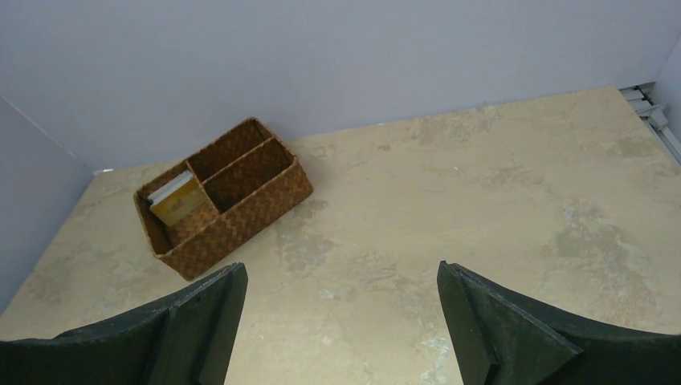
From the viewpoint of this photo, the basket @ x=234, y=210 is 53 cm away.
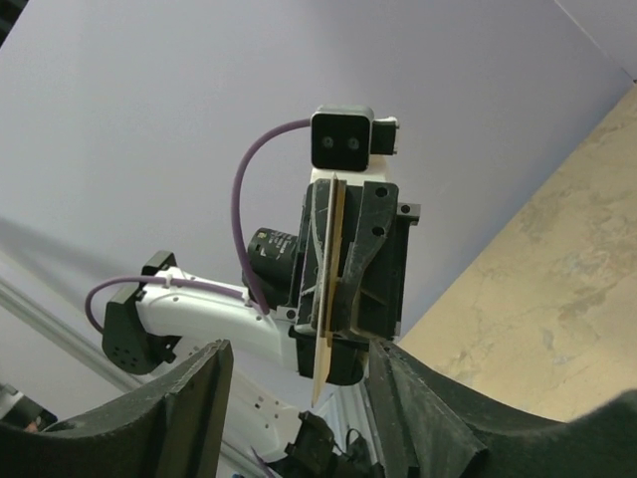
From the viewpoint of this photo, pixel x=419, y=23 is 75 cm away.
